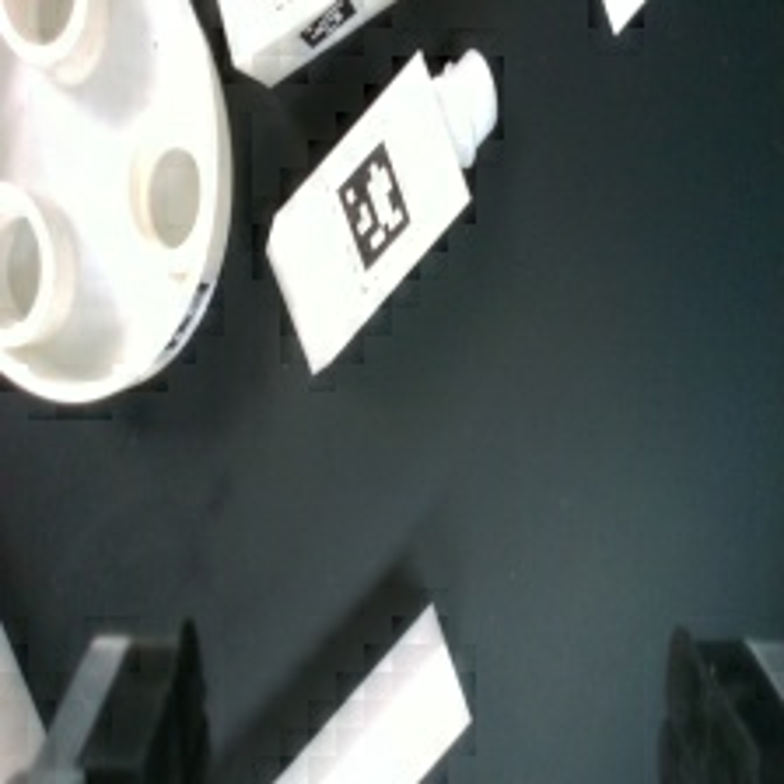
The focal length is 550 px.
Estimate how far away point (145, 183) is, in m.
0.213
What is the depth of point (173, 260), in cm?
21.0
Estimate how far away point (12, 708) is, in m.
0.210
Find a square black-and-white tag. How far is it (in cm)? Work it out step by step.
Pixel: (372, 204)
Endpoints: (349, 214), (399, 198)
Span in the image = sqrt((399 - 349)**2 + (214 - 198)**2) = 52 px
Actual span ~ 1.9 cm
Depth = focal length * actual span / span in the image = 550 * 1.9 / 52 = 20.1 cm
